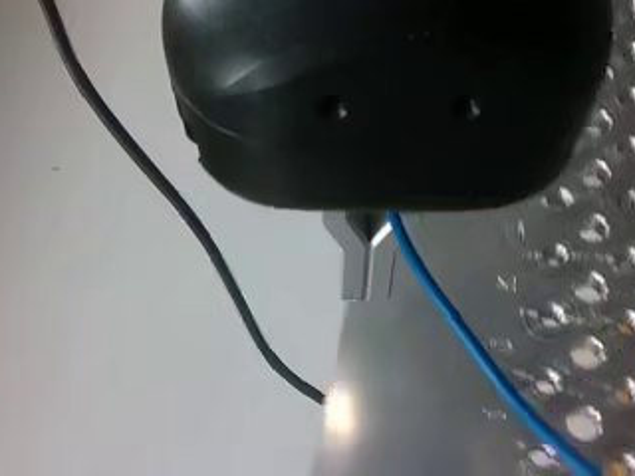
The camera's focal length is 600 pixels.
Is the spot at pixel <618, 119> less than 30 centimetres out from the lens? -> yes
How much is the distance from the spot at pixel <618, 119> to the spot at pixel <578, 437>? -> That's roughly 10.6 centimetres.
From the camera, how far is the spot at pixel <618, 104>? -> 20.5 centimetres or so.
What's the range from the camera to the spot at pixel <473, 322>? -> 18.4 centimetres from the camera.
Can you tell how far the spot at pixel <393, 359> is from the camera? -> Estimated at 18.6 centimetres.
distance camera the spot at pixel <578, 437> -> Roughly 16.2 centimetres from the viewpoint.
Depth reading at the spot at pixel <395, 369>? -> 18.4 centimetres, roughly.
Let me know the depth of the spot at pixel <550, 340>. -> Close to 17.5 centimetres.
